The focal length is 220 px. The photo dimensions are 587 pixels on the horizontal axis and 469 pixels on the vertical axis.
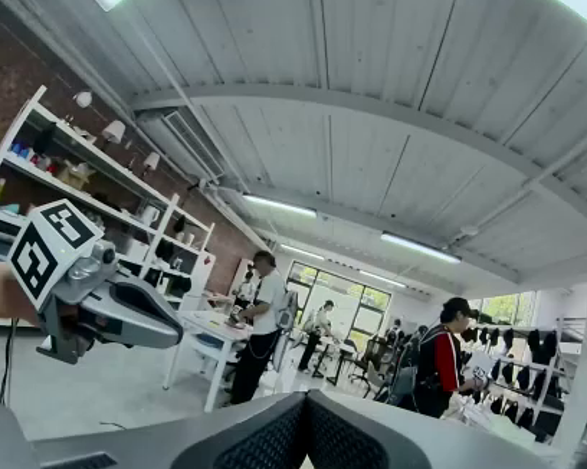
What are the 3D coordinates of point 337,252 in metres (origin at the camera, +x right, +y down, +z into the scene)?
(0.945, 0.376, 4.649)

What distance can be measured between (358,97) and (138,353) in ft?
11.069

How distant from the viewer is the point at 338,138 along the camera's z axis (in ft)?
7.140

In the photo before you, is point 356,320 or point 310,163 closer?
point 310,163

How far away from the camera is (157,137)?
2.785 metres

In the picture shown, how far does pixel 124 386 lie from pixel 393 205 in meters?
3.625

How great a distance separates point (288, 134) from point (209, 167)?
1441 millimetres

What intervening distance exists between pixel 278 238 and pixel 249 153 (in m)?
2.316

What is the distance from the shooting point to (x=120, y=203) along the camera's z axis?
2.638 meters

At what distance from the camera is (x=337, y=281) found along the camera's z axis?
185.93 inches

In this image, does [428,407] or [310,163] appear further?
[310,163]

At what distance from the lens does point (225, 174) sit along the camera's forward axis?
3.766 m

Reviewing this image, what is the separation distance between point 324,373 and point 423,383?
3.177 metres

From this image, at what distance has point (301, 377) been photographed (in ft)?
10.540

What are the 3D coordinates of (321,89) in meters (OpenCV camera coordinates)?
(0.202, -1.180, 1.672)

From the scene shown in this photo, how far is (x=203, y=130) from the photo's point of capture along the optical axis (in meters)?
2.700

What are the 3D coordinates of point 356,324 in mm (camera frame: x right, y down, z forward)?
(1365, 1943, 4346)

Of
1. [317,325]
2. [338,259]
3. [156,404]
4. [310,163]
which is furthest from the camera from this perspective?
[338,259]

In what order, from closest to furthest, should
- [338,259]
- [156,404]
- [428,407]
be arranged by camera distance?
1. [428,407]
2. [156,404]
3. [338,259]

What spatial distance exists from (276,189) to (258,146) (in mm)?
946

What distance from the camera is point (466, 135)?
4.378 feet

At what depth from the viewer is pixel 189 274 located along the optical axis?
11.286ft

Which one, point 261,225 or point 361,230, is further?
point 261,225
